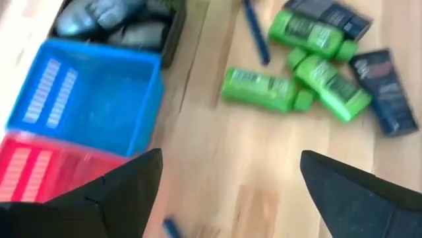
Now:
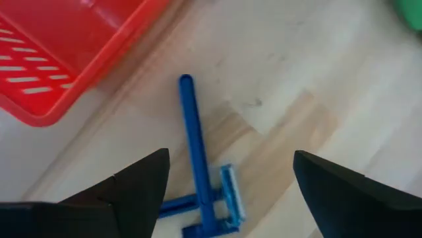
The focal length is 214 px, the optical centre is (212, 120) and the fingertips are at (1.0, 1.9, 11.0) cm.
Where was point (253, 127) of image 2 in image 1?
[221, 229]
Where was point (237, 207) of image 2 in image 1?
out of view
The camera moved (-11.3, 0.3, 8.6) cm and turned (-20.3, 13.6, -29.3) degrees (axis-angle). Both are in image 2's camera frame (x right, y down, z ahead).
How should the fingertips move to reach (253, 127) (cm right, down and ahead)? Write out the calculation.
In image 1: (221, 229)
Lens distortion: small
With the camera's turn undone = (221, 229) rotated by (20.3, -13.6, 29.3) degrees = (140, 129)
Parallax in x = 140 - 253 = -113 px
Pixels from centre = 140 - 212 = -72 px
Depth = (focal length × move right - pixels from centre × move ahead) / parallax = (214 × (-11.3) - (-72) × 8.6) / (-113) = (-2418.2 - (-619.2)) / (-113) = -1799 / (-113) = 15.9 cm
Right of the camera = (x - centre x) × depth / focal length = (253 - 212) × 15.9 / 214 = 3.0 cm
Down from the camera = (y - centre y) × depth / focal length = (127 - 120) × 15.9 / 214 = 0.5 cm
Offset = (right, down, depth) - fingertips = (3.0, 0.5, 15.9) - (1.0, 1.9, 11.0) = (2.0, -1.4, 4.9) cm
Between the fingers? no
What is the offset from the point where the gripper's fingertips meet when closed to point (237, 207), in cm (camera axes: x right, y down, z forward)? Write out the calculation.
In image 1: out of view, so can't triangulate
Depth ≈ 15.1 cm
Right of the camera = (x - centre x) × depth / focal length = (237 - 212) × 15.1 / 214 = 1.8 cm
Down from the camera = (y - centre y) × depth / focal length = (207 - 120) × 15.1 / 214 = 6.1 cm
Offset = (right, down, depth) - fingertips = (1.8, 6.1, 15.1) - (1.0, 1.9, 11.0) = (0.8, 4.2, 4.1) cm
Between the fingers? no
